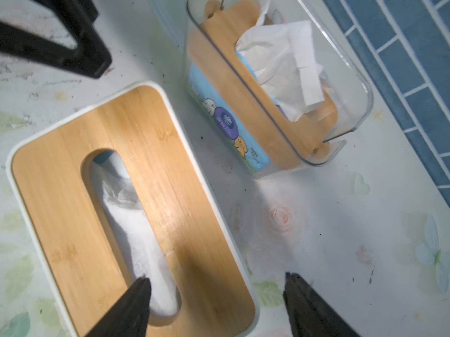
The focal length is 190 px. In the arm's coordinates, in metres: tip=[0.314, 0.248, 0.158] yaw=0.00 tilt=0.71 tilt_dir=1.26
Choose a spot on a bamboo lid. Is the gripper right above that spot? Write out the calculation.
Bamboo lid: at (63, 204)
Spot straight below the gripper: (202, 266)
Error right in the image: about -0.095 m
Error up in the image: about 0.038 m
Image right, in the arm's axes = (cos(yaw), sin(yaw)) = (cos(0.00), sin(0.00)) = (1.000, 0.000)
Image up, in the arm's axes = (-sin(yaw), cos(yaw)) = (0.000, 1.000)
Move = error right * image right + error up * image up = -0.095 * (1.000, 0.000) + 0.038 * (0.000, 1.000) = (-0.095, 0.038) m
Goal = tip + move = (0.314, 0.248) + (-0.095, 0.038) = (0.219, 0.286) m
Length of the move = sqrt((-0.095)^2 + 0.038^2) = 0.102 m
Lined up (within 0.02 m)? 0.102 >= 0.02, so no
